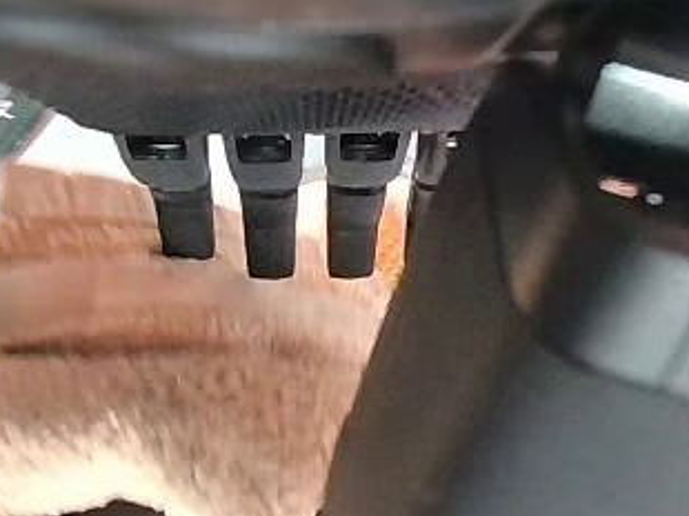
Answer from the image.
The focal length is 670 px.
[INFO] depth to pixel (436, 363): 2.6 in
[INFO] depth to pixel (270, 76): 2.6 in
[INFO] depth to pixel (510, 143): 2.4 in
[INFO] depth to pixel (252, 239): 6.8 in
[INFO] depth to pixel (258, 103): 3.0 in
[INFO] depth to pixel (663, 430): 2.2 in
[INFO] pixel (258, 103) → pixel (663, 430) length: 2.0 in
